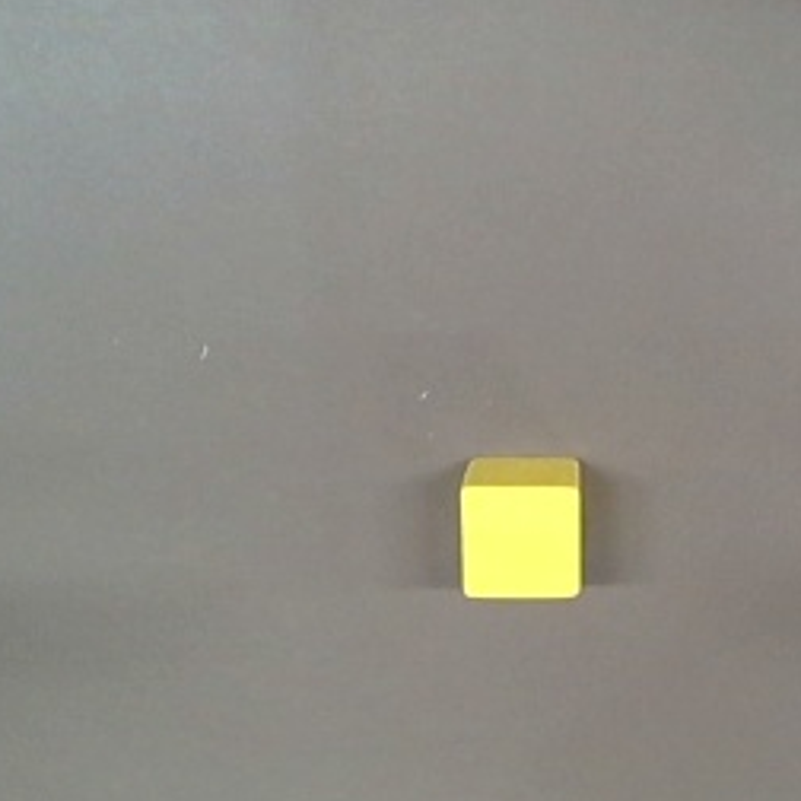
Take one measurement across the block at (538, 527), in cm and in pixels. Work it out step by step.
Physical size ≈ 5.1 cm
Edges: (459, 527), (583, 527)
Apparent size = 583 - 459 = 124 px
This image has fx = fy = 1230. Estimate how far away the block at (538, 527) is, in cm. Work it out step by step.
Depth = focal length × physical size / apparent size = 1230 × 5.1 / 124 = 50.6 cm
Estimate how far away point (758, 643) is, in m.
0.577
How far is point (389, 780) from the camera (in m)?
0.595
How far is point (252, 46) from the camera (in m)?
0.515
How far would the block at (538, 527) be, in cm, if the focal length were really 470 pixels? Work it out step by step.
Depth = focal length × physical size / apparent size = 470 × 5.1 / 124 = 19.3 cm
